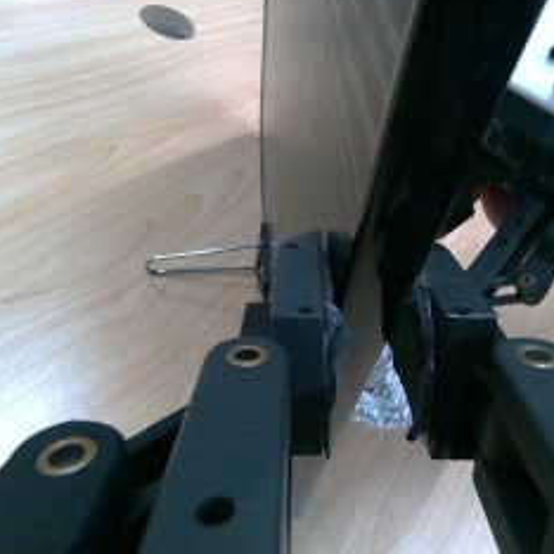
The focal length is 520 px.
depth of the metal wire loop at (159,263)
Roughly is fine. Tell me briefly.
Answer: 31 cm.
